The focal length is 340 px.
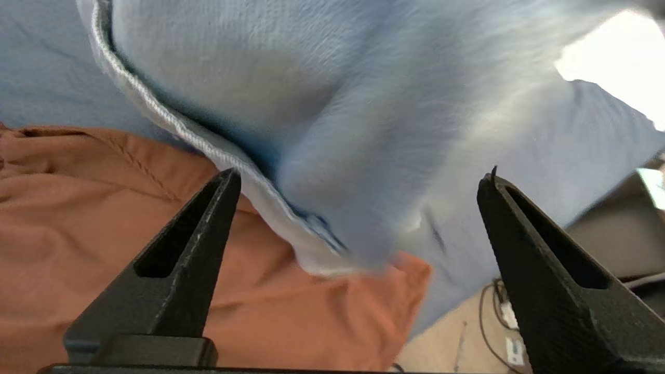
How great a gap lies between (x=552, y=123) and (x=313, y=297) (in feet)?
2.23

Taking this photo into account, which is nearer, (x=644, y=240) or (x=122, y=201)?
(x=122, y=201)

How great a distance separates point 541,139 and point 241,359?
0.69m

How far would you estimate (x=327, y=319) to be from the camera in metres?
0.36

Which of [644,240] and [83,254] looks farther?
[644,240]

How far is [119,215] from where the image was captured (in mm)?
292

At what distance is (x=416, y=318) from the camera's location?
419mm

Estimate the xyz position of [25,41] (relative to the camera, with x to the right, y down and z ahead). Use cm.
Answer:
(-28.7, -13.8, 31.4)

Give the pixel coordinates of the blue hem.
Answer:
(172, 125)

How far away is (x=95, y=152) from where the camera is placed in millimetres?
299

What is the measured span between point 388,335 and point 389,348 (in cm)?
1.6

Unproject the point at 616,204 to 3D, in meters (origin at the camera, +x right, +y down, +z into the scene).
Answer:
(0.955, 0.047, 1.145)

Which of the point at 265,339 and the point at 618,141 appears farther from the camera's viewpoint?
the point at 618,141

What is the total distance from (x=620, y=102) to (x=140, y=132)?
1213 mm

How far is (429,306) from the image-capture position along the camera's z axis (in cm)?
43.2

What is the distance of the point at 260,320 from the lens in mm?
323

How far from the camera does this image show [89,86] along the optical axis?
327 millimetres

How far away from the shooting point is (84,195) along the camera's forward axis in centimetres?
28.4
